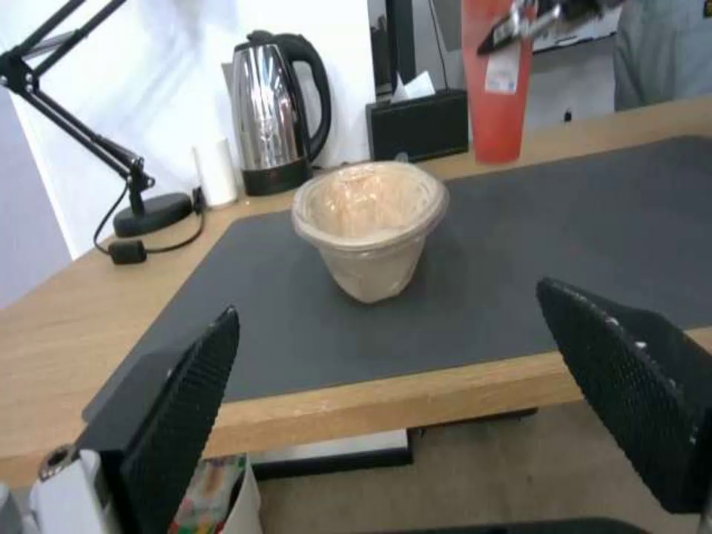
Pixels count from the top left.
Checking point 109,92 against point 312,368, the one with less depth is point 312,368.
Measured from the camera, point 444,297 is 308 millimetres away.
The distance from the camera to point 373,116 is 685 millimetres.
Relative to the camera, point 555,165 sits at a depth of 553 millimetres.
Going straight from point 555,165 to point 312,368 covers 484 millimetres.
